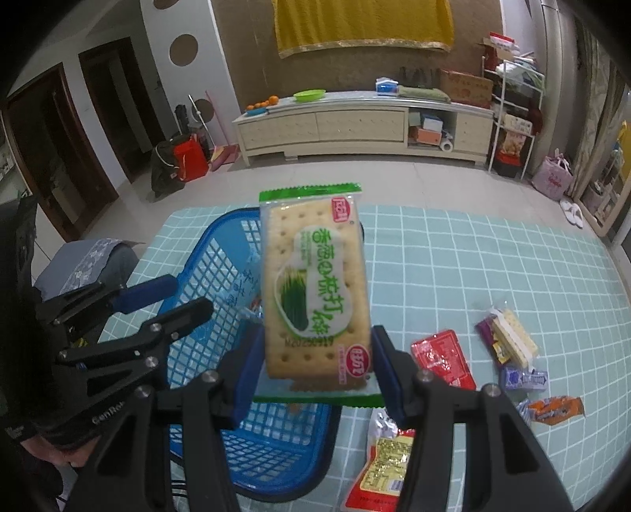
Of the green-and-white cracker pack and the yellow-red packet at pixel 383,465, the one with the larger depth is the yellow-red packet.
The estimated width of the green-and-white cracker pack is 5.3 cm.
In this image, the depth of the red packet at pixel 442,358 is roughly 22.6 cm.
